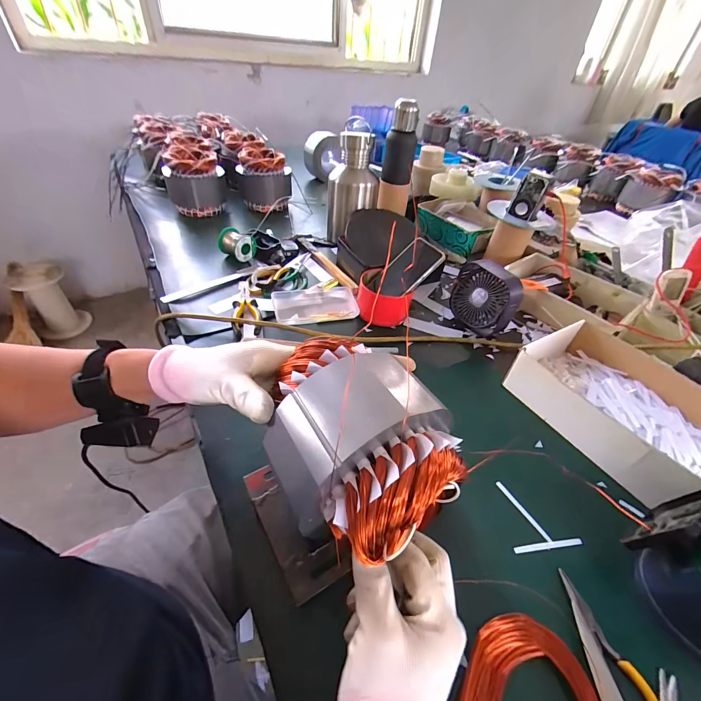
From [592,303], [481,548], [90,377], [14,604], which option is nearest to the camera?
[14,604]

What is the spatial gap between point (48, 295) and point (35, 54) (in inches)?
39.16

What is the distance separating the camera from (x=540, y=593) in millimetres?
328

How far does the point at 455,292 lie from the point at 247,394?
19.96 inches

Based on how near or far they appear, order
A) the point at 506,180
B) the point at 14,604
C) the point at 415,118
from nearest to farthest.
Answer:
the point at 14,604
the point at 415,118
the point at 506,180

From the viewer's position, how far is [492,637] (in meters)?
0.299

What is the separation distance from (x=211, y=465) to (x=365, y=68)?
7.897 feet

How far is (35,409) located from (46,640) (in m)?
0.213

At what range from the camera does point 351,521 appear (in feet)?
0.755

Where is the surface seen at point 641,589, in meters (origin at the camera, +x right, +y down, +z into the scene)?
(0.301, 0.246, 0.346)

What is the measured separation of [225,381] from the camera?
288 millimetres

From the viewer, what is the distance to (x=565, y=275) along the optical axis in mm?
755

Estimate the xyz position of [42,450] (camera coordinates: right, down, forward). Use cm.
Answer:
(-100.1, 32.7, 109.1)

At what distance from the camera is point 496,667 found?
28.7 cm

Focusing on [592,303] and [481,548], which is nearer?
[481,548]

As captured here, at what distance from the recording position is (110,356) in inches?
12.94

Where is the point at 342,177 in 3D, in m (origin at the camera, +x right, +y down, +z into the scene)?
(-0.020, -0.409, 0.791)

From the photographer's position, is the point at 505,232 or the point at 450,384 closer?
the point at 450,384

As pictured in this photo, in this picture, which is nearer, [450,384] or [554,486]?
[554,486]

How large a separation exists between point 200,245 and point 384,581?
81.9cm

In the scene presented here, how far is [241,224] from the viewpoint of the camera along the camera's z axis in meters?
1.023

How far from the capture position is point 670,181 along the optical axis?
3.832 feet

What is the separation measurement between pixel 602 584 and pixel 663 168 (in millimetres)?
1497
